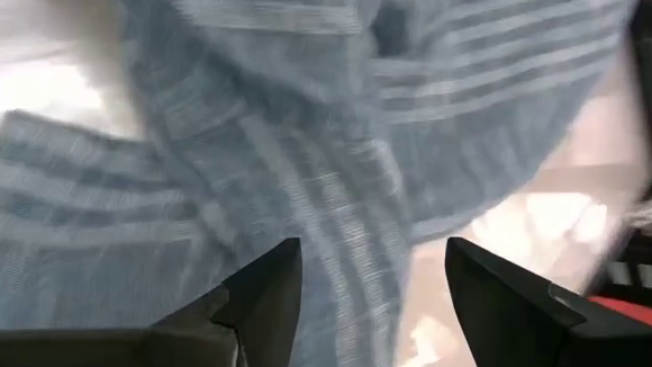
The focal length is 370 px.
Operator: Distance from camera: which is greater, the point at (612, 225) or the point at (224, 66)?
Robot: the point at (612, 225)
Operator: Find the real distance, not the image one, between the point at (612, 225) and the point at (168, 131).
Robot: 54.8 cm
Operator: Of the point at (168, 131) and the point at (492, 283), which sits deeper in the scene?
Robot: the point at (168, 131)
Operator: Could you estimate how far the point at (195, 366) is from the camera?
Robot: 4.5 cm
